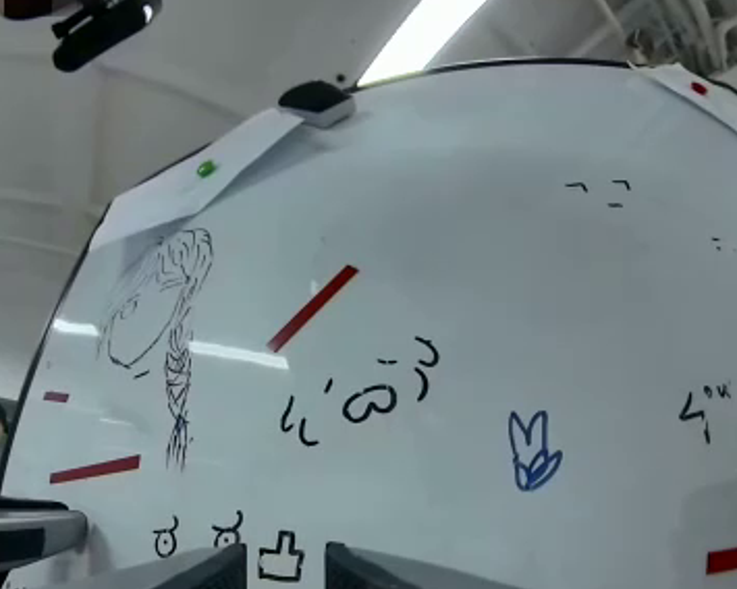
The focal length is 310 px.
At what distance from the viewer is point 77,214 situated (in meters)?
2.337

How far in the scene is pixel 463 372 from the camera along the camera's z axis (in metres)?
0.162

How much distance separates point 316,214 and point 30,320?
4449 mm

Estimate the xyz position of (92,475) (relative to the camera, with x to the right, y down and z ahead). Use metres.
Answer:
(-0.209, 0.129, 0.151)

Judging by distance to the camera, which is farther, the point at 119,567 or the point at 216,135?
the point at 216,135

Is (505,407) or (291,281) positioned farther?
(291,281)

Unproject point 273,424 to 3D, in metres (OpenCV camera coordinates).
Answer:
(-0.053, 0.072, 0.160)

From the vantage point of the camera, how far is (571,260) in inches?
7.78

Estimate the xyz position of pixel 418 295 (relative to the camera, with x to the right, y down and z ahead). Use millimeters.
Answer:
(31, 0, 200)

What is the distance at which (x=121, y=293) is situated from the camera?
0.288m

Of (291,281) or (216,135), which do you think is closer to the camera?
(291,281)

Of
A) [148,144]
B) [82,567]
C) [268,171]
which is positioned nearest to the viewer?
[82,567]

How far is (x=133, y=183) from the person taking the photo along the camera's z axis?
7.747 ft

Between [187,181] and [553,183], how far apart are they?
434 mm

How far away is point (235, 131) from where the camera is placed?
1.537 feet

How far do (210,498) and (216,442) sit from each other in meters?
0.035

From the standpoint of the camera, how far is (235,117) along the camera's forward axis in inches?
88.65

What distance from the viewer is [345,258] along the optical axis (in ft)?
0.766

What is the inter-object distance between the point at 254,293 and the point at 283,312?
3.6 cm

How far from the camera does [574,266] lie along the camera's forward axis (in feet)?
0.639

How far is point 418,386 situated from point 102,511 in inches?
9.24

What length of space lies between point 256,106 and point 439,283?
2.602m

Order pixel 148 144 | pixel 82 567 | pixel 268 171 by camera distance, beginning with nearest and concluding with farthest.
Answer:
pixel 82 567, pixel 268 171, pixel 148 144
